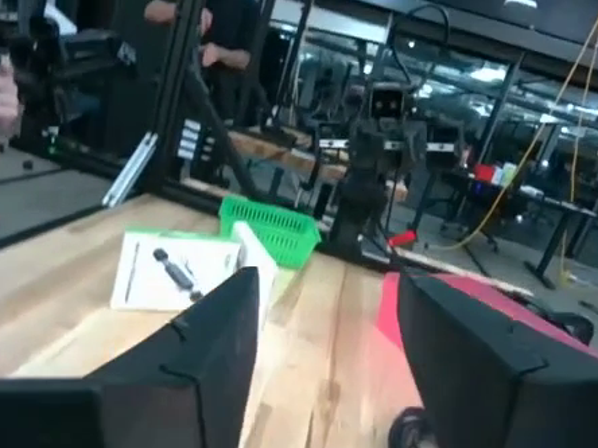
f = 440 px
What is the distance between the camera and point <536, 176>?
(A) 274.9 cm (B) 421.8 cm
B
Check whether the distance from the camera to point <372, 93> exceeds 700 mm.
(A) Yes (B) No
B
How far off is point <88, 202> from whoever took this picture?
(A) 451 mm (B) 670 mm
B
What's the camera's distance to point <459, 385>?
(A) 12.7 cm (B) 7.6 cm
B
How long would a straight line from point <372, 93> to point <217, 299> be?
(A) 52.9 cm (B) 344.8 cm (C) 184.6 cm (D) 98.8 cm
A
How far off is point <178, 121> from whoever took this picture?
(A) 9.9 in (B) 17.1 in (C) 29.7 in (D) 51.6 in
C
